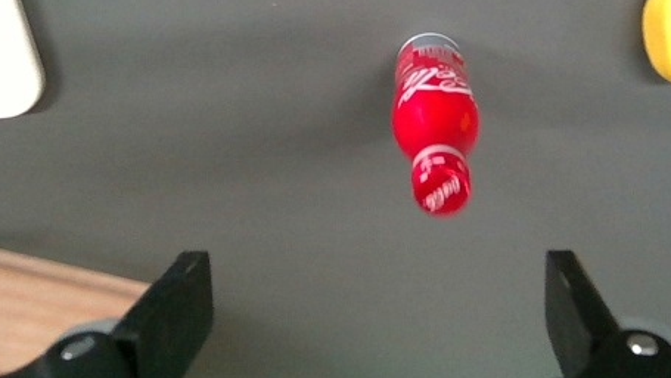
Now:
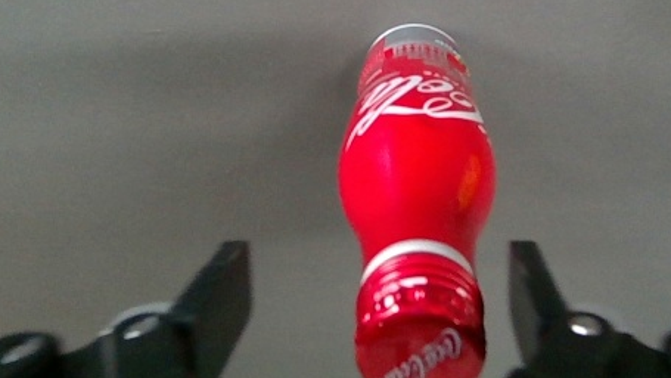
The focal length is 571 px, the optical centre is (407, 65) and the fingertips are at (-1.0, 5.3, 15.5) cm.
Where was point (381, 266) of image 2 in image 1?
[420, 157]
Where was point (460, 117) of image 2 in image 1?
[461, 91]
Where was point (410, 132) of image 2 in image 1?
[433, 99]
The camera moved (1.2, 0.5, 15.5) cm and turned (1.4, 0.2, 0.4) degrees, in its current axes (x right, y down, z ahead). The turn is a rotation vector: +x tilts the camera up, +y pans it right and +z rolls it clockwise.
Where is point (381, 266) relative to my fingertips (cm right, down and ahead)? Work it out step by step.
Same point in image 1: (420, 157)
Lens distortion: small
Corrected for the turn = (420, 157) rotated by (-1.4, -0.2, -0.4) degrees = (419, 171)
Disparity in y = 171 - 266 = -95 px
Pixels from centre = 171 - 65 = 106 px
Depth = (focal length * move down - pixels from centre * move ahead) / disparity = (571 * 0.5 - 106 * 15.5) / (-95) = (285.5 - 1643) / (-95) = -1357.5 / (-95) = 14.3 cm
Right of the camera = (x - centre x) * depth / focal length = (381 - 407) * 14.3 / 571 = -0.7 cm
Down from the camera = (y - centre y) * depth / focal length = (266 - 65) * 14.3 / 571 = 5.0 cm
From the fingertips = (right, down, depth) - fingertips = (-0.7, 5.0, 14.3) - (-1.0, 5.3, 15.5) = (0.3, -0.3, -1.2) cm
Between the fingers? yes
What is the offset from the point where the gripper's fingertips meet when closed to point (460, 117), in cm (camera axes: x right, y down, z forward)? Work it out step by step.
Same point in image 1: (461, 91)
Lens distortion: small, but the point shifts too little to triangulate reliably
Estimated depth: about 17.7 cm
Right of the camera = (x - centre x) * depth / focal length = (460 - 407) * 17.7 / 571 = 1.6 cm
Down from the camera = (y - centre y) * depth / focal length = (117 - 65) * 17.7 / 571 = 1.6 cm
From the fingertips = (right, down, depth) - fingertips = (1.6, 1.6, 17.7) - (-1.0, 5.3, 15.5) = (2.6, -3.7, 2.2) cm
Between the fingers? no
